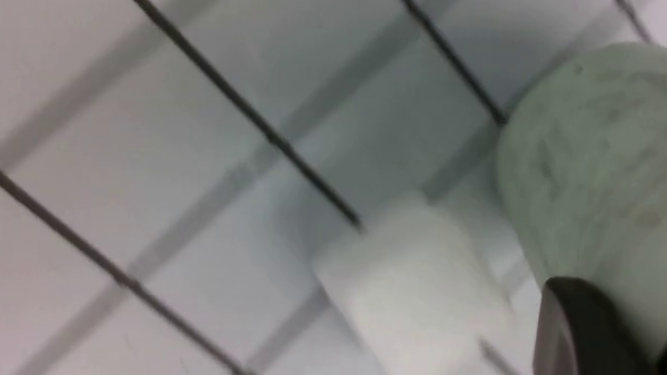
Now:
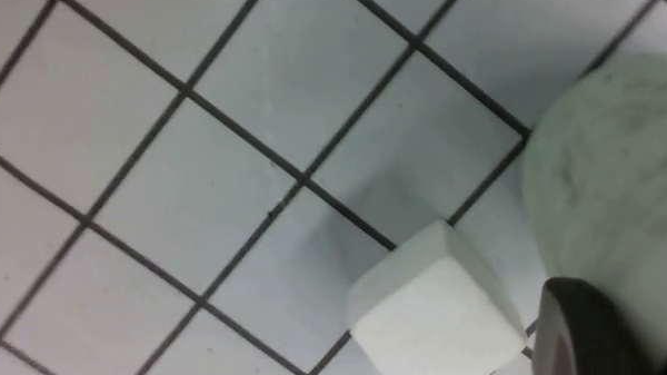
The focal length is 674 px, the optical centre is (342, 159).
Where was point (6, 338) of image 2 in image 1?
out of view
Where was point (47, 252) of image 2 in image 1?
out of view
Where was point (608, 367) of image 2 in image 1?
on the gripper
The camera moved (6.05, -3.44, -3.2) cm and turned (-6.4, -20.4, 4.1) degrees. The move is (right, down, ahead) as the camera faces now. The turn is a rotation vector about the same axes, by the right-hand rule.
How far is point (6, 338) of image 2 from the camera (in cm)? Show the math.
Match in image 1: out of view, so can't triangulate
Depth by eye: about 22.5 cm
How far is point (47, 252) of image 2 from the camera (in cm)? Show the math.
Match in image 1: out of view, so can't triangulate
Depth by eye: about 21.8 cm
